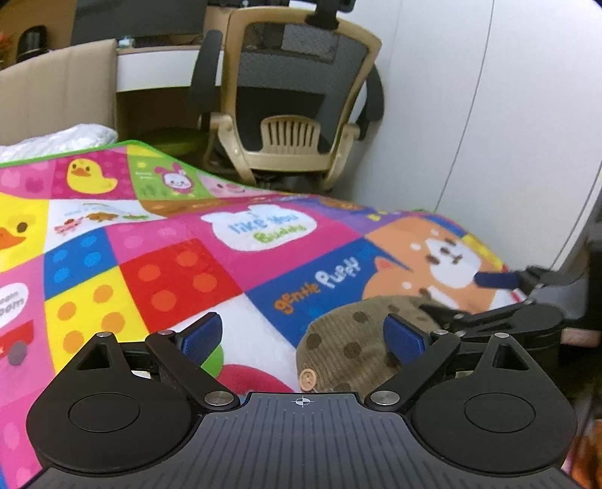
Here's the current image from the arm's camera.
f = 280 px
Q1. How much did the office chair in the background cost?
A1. I can't tell the chair's price from this photo.

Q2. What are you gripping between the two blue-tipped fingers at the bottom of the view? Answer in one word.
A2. Nothing

Q3. Answer this for the image: the bright patchwork mat @ (158, 263) closer to the camera than the office chair @ (297, 109)? Reply YES or NO.
A3. YES.

Q4. What's the depth of the white wall @ (489, 94) in this frame?
A4. Roughly 53.2 cm.

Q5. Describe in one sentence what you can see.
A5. A gripper with blue fingertips is open over a colorful cartoon-patterned mat with a dark-spotted fabric item on it, while another dark gripper is at the right and an office chair and desk are in the background.

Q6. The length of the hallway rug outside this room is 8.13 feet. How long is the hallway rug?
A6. 8.13 feet

Q7. Is the point at (385, 391) further away from the camera than the point at (108, 306)? Reply YES or NO.
A7. NO.

